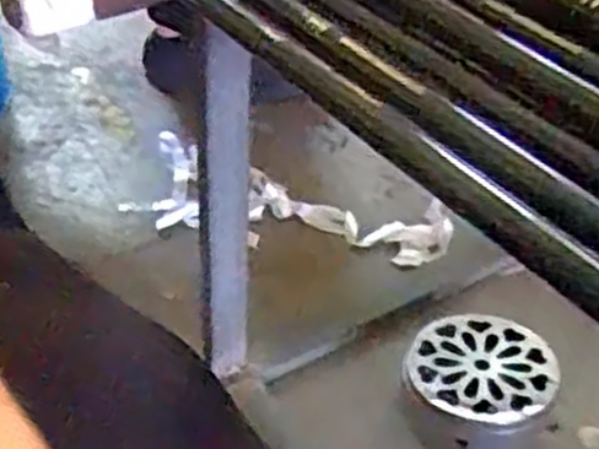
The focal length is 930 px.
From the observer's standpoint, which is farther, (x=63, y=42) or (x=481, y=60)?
(x=63, y=42)

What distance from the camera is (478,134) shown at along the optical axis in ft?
1.171

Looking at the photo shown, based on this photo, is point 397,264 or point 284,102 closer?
point 397,264

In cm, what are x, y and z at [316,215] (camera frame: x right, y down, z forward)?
(1.8, -1.1, 109.0)

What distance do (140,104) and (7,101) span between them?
0.175m

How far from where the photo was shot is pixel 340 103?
1.232 feet

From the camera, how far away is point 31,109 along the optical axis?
1218mm

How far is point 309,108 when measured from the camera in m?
1.210

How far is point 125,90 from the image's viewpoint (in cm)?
125.2

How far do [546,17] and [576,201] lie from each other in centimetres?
9.6

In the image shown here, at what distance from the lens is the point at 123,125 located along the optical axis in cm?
121.1

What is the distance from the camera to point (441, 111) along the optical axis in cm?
37.1

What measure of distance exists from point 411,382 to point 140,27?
767mm

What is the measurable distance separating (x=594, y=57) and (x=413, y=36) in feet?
0.249

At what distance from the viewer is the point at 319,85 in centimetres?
38.5

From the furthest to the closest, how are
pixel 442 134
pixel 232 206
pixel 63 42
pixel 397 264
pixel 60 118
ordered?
pixel 63 42, pixel 60 118, pixel 397 264, pixel 232 206, pixel 442 134

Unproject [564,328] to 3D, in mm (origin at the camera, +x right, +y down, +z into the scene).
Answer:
(262, 104, 953)

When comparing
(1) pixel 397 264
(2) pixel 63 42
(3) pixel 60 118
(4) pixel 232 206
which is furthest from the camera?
(2) pixel 63 42

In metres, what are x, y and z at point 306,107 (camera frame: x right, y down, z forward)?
(0.008, -0.152, 1.214)

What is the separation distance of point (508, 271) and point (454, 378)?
187 millimetres

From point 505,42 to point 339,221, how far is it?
694 millimetres

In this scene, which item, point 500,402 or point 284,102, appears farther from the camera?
point 284,102

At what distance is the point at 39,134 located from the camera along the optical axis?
3.854 feet
